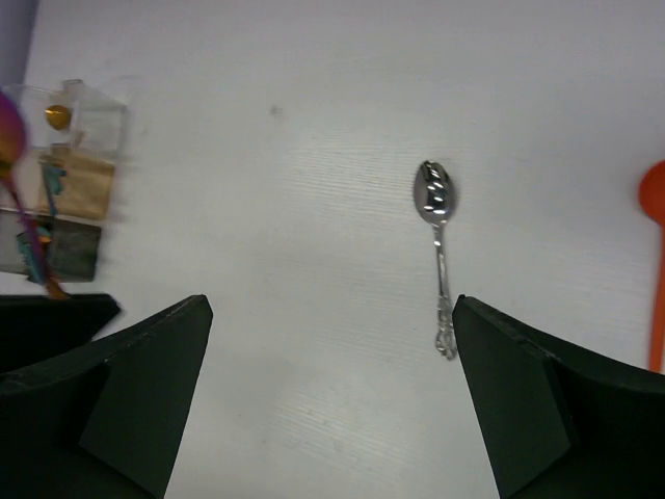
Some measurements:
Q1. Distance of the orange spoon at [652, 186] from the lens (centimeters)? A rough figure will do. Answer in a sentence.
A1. Its depth is about 28 centimetres.

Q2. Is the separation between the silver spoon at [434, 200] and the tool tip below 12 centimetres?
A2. No.

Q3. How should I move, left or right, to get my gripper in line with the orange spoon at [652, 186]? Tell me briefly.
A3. Hmm, right.

